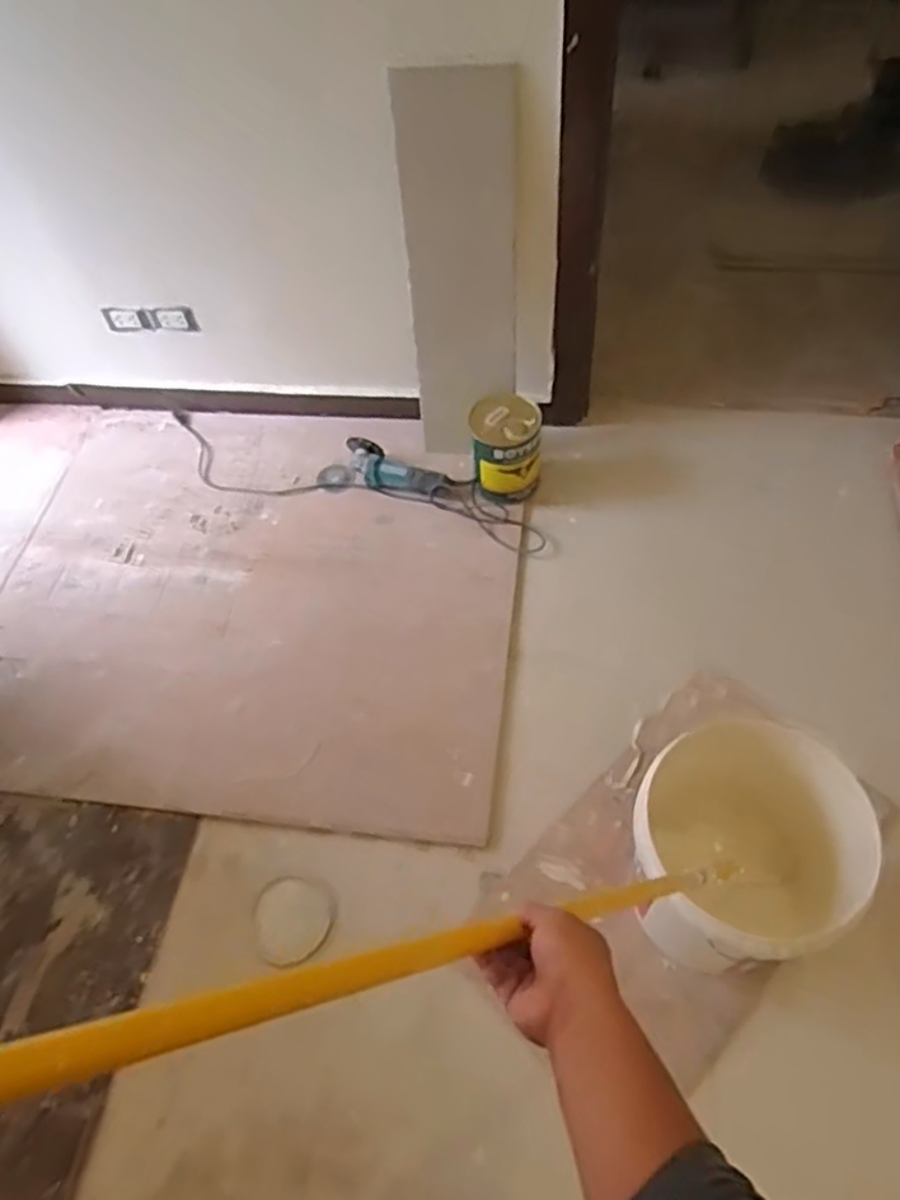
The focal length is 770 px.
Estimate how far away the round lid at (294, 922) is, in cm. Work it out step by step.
Opposite edges: (293, 876), (293, 967)
Real size: about 15.8 cm
Size in pixels = 967 - 876 = 91 px
Distance from the camera = focal length * real size / size in pixels = 770 * 15.8 / 91 = 133.7 cm
